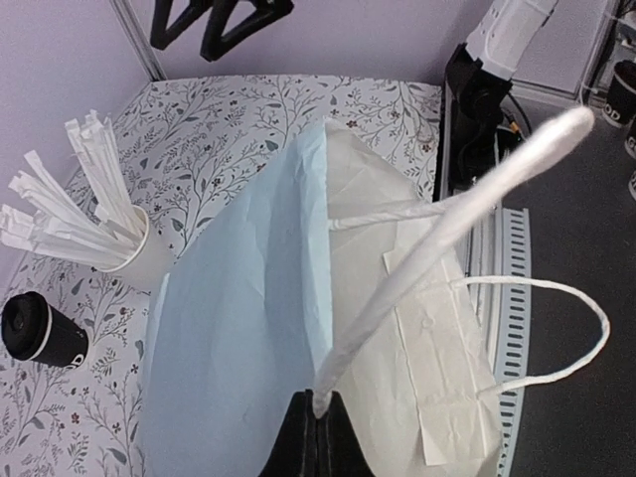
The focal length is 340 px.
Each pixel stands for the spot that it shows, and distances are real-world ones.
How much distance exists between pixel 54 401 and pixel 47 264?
0.838 feet

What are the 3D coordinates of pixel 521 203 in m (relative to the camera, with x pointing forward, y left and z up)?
(0.407, -0.283, 0.042)

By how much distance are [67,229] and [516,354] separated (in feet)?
1.49

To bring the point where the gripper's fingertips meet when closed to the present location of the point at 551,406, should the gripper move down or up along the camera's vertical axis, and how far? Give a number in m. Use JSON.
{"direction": "down", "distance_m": 0.134}

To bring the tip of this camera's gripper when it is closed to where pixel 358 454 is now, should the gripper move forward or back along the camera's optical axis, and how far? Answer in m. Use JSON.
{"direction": "back", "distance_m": 0.033}

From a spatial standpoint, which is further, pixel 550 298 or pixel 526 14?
pixel 550 298

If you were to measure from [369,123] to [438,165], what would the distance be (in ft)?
0.44

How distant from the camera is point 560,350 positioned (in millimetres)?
299

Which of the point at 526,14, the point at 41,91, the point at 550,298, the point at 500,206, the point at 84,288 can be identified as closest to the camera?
the point at 526,14

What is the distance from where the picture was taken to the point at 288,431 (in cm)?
6.9

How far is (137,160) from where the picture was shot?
579 millimetres

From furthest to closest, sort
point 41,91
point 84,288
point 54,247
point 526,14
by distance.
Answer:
point 41,91 > point 84,288 > point 526,14 > point 54,247

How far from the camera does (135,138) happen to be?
622mm

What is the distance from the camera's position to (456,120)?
0.45 metres

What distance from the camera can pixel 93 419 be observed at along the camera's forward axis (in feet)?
1.09

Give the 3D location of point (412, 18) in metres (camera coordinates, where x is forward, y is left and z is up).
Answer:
(0.520, -0.180, 0.397)

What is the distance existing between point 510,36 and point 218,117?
50.9cm

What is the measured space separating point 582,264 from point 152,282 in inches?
21.35

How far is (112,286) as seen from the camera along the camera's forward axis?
43.5 centimetres

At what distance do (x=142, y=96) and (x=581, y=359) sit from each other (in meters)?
0.97

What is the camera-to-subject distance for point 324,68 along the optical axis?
2.206 feet

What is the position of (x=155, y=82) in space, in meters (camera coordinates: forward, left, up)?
(0.742, 0.407, 0.385)

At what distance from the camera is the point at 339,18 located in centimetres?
56.2

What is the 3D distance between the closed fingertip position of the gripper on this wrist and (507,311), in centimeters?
32.9

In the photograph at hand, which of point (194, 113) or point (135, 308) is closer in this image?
point (135, 308)

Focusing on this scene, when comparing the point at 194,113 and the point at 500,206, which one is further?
the point at 194,113

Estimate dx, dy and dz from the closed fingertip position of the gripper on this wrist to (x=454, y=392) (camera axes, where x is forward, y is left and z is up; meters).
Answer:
(0.103, -0.093, -0.054)
